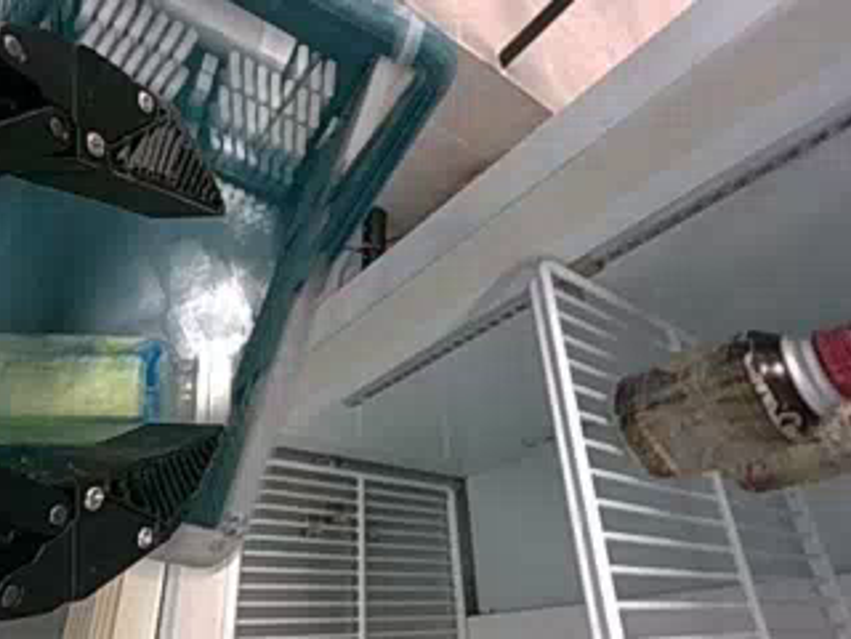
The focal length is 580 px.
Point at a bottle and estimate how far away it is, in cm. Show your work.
Location: (737, 398)
Opposite edges: (732, 340), (769, 451)
Size in pixels = sqrt((769 - 732)^2 + (451 - 340)^2) = 117 px
Physical size: about 6.0 cm
Depth = focal length * physical size / size in pixels = 580 * 6.0 / 117 = 29.7 cm
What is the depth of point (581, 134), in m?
0.316
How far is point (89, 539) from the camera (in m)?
0.123
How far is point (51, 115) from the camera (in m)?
0.120
